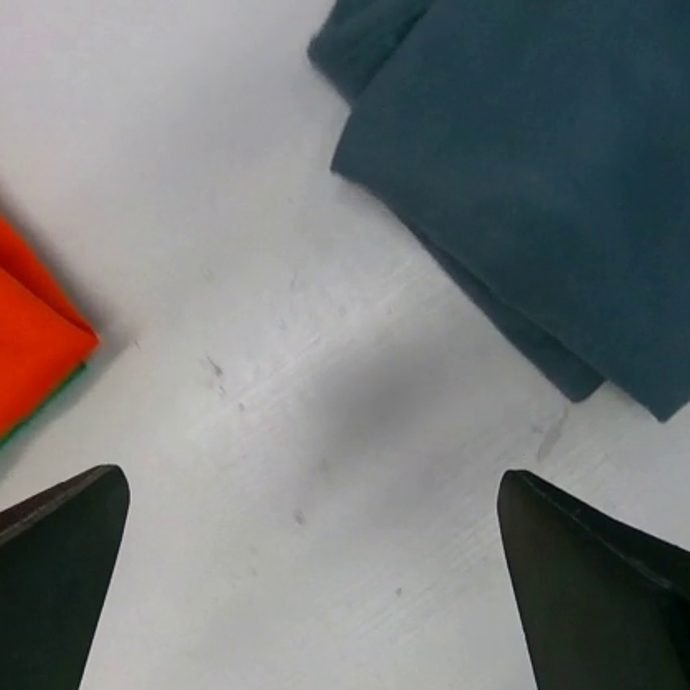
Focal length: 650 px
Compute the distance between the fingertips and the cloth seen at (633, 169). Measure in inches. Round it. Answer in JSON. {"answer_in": 9}
